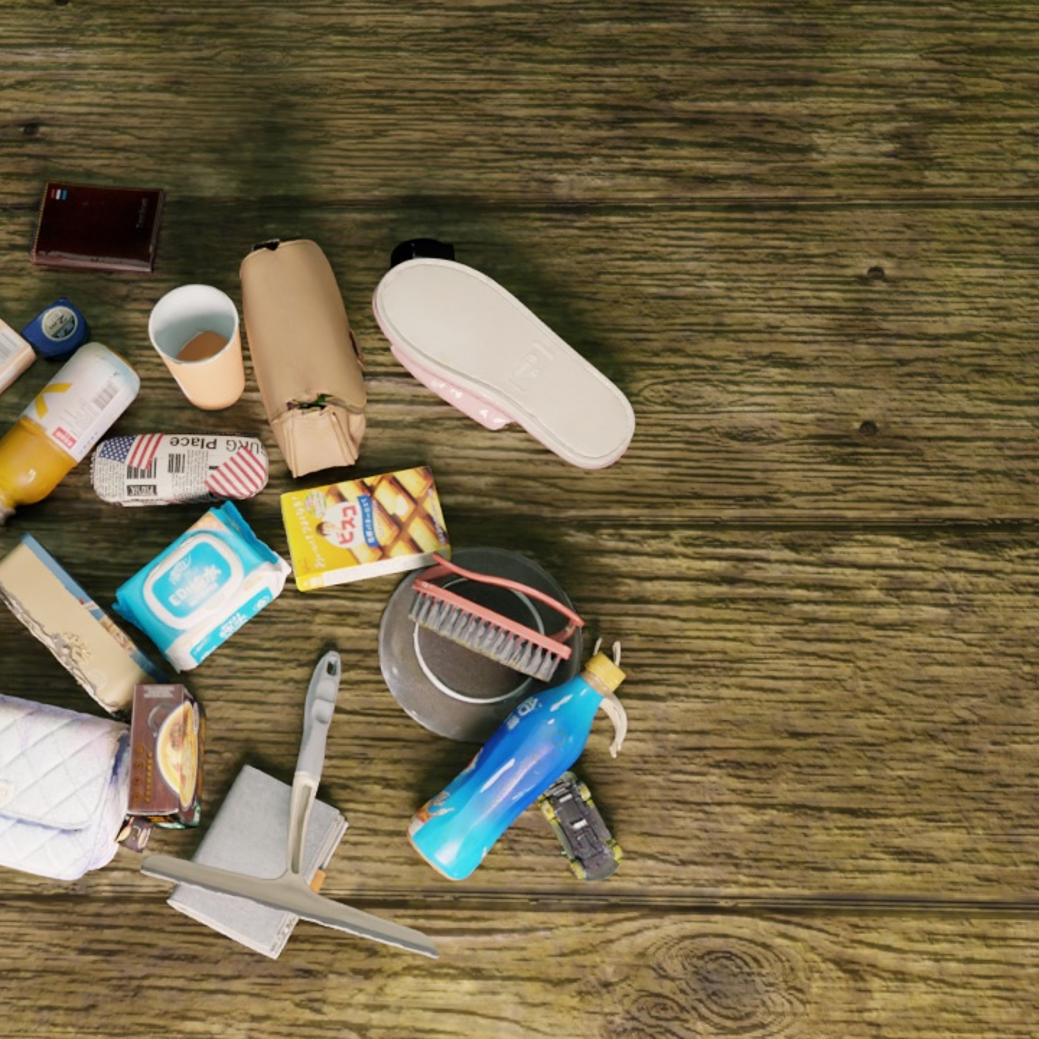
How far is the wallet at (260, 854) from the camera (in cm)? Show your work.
Endpoints: (287, 784), (210, 928)
Real size: about 13.6 cm
Apparent size = sqrt((287 - 210)^2 + (928 - 784)^2) = 163 px
Focal length: about 1320 px
Depth = focal length * real size / apparent size = 1320 * 13.6 / 163 = 110.1 cm
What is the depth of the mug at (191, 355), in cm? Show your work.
Endpoints: (202, 284), (203, 409)
Real size: about 11.4 cm
Apparent size = sqrt((203 - 202)^2 + (409 - 284)^2) = 125 px
Depth = focal length * real size / apparent size = 1320 * 11.4 / 125 = 120.4 cm
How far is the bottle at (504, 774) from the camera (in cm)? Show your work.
Endpoints: (415, 848), (625, 675)
Real size: about 22.2 cm
Apparent size = sqrt((625 - 415)^2 + (848 - 675)^2) = 272 px
Depth = focal length * real size / apparent size = 1320 * 22.2 / 272 = 107.7 cm
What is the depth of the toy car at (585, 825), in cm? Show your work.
Endpoints: (556, 781), (606, 878)
Real size: about 9.0 cm
Apparent size = sqrt((606 - 556)^2 + (878 - 781)^2) = 109 px
Depth = focal length * real size / apparent size = 1320 * 9.0 / 109 = 109.0 cm
